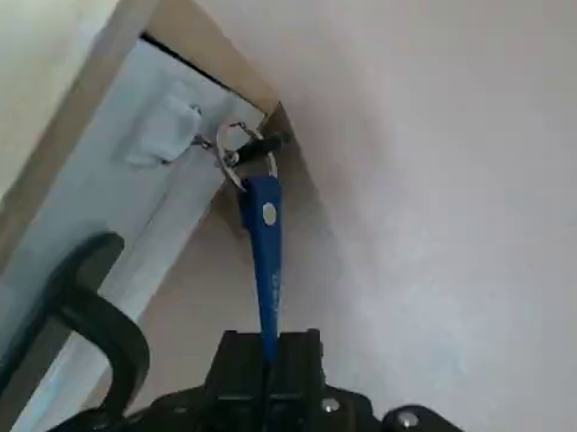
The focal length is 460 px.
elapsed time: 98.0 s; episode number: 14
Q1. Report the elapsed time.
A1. 98.0 s

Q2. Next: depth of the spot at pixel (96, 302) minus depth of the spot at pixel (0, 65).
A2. 5.8 cm

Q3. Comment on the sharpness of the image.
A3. The image is somewhat soft and blurry, with little fine detail.

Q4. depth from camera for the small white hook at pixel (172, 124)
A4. 12.2 cm

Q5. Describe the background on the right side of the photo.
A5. A plain, pale wall or surface

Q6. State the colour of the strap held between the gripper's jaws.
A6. The strap is blue.

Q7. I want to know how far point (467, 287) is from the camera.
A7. 28.3 cm

